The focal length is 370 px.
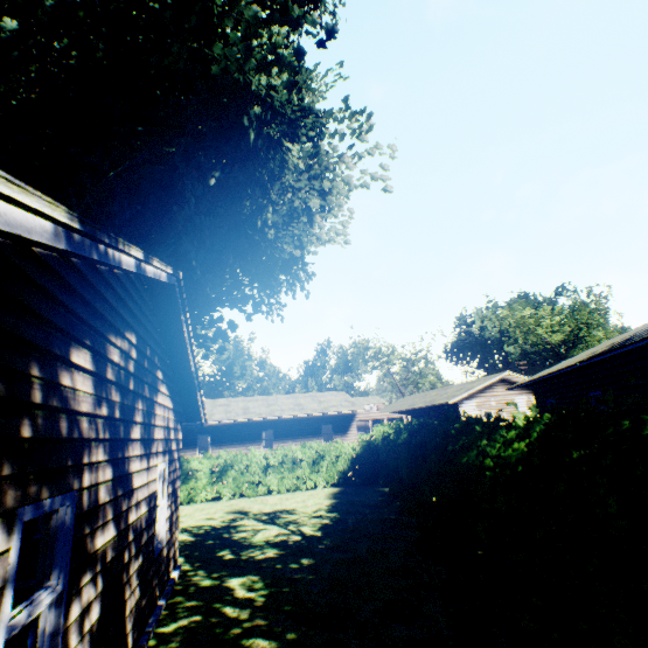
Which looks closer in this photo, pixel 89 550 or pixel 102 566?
pixel 89 550

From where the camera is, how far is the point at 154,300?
6.86 meters

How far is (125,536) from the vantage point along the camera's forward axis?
523cm

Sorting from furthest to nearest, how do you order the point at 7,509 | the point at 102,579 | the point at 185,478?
the point at 185,478, the point at 102,579, the point at 7,509

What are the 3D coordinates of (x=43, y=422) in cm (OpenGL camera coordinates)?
(-229, -80, -305)

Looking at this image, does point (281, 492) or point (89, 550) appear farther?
point (281, 492)

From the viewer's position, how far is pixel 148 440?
21.7ft

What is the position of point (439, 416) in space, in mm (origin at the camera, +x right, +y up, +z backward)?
(10815, -8600, -35639)

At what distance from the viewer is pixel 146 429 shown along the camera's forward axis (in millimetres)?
6451

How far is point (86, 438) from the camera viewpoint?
3919mm

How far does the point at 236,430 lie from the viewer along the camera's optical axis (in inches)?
1205

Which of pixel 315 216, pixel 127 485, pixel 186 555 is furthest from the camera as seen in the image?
pixel 315 216

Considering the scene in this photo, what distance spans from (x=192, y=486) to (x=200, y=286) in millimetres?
10954

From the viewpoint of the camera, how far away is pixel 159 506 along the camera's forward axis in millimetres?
7395

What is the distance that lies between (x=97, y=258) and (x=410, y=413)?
41.7m

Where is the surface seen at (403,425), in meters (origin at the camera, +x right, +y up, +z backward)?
(2.55, -3.26, -12.25)

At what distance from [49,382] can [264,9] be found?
34.7 ft

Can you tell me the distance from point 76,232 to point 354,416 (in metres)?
32.1

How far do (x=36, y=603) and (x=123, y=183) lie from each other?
13.0 meters

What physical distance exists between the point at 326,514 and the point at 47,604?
12.6 m

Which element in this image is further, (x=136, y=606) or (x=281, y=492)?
(x=281, y=492)

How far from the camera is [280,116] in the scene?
403 inches

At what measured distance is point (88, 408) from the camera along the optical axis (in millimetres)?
3951
